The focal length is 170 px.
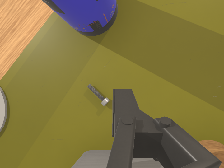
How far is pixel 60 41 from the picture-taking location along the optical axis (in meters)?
0.21

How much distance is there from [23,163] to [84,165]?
0.10 m

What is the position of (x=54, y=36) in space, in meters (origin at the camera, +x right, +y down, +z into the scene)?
(-0.072, -0.059, 0.210)

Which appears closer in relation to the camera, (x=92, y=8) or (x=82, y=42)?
(x=92, y=8)

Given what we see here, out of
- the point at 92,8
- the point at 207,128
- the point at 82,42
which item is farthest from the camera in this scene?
the point at 82,42

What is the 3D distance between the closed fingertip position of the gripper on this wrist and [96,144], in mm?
121

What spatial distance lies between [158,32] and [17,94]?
0.624 ft

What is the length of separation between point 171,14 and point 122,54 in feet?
0.23

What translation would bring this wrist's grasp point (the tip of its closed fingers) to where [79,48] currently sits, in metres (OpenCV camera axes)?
(-0.007, -0.052, 0.109)

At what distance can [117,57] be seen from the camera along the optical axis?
7.74 inches

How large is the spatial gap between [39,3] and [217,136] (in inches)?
10.39

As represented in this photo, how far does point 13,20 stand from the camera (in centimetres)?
22.3

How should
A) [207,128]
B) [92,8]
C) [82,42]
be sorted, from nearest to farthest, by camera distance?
[92,8] < [207,128] < [82,42]

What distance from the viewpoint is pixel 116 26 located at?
0.20m

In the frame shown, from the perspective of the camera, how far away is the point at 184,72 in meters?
0.18

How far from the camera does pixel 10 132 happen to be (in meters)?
0.22

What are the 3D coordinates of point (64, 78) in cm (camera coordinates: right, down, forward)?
(-5.8, -0.6, 20.7)

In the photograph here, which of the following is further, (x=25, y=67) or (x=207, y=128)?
(x=25, y=67)

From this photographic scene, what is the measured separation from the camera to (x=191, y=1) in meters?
0.18

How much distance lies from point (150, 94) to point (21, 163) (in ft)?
0.61

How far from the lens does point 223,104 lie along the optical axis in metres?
0.18

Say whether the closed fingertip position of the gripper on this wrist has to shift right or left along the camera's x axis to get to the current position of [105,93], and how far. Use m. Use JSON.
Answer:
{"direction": "right", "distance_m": 0.026}

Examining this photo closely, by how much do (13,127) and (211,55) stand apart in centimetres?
25.2

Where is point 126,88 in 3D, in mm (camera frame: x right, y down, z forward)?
(17, 5, 194)

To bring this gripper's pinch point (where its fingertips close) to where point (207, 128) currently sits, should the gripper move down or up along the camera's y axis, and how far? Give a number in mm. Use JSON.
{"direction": "down", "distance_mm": 39}

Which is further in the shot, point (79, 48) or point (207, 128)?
point (79, 48)

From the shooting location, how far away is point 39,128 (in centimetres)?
21.1
